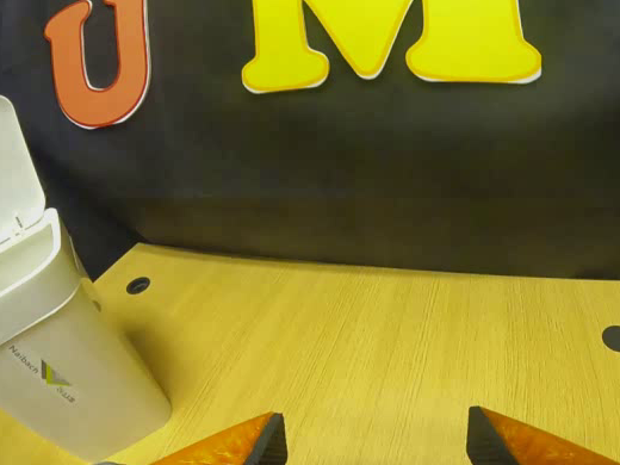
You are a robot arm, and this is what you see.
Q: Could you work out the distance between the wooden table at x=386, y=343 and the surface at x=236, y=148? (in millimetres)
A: I'd say 368 millimetres.
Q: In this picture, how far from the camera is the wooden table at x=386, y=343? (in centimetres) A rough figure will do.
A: Estimated at 49 centimetres.
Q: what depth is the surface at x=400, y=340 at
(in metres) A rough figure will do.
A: Around 0.49 metres.
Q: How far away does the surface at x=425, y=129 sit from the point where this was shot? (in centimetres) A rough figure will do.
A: 42 centimetres.
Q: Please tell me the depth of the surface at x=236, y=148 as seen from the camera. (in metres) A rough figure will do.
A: Its depth is about 0.52 metres.
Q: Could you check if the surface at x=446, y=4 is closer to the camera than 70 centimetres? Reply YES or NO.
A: YES
